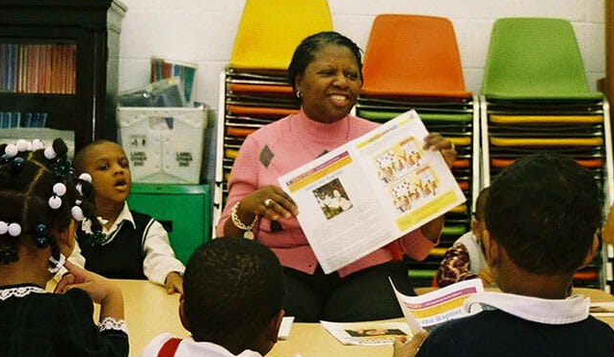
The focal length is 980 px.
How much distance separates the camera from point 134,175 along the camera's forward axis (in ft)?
13.8

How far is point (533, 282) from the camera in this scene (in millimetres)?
1574

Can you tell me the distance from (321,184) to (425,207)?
0.99 feet

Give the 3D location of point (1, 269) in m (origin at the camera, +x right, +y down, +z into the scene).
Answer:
(-0.55, 0.17, 1.77)

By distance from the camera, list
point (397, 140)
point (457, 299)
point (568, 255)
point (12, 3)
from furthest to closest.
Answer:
point (12, 3)
point (397, 140)
point (457, 299)
point (568, 255)

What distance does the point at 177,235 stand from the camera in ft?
13.5

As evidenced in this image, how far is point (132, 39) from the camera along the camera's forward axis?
4557mm

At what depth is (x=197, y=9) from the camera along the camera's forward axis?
4.55 meters

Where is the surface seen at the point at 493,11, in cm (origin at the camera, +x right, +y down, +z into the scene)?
(88, -79, 464)

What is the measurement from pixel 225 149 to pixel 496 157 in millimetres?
1167

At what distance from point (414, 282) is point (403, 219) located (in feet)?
5.10

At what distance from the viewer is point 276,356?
80.5 inches

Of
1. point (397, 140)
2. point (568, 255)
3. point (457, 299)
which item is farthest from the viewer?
point (397, 140)

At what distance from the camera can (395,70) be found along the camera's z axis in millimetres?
4327

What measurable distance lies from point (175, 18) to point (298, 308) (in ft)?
7.27

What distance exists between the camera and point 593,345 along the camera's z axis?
154cm

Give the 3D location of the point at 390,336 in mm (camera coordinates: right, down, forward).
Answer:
(190, 359, 2214)

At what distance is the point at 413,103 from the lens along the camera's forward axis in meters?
4.21

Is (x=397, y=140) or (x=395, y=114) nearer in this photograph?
(x=397, y=140)

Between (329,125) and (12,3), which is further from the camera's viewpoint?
(12,3)

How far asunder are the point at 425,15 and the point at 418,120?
69.5 inches

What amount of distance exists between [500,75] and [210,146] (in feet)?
4.46
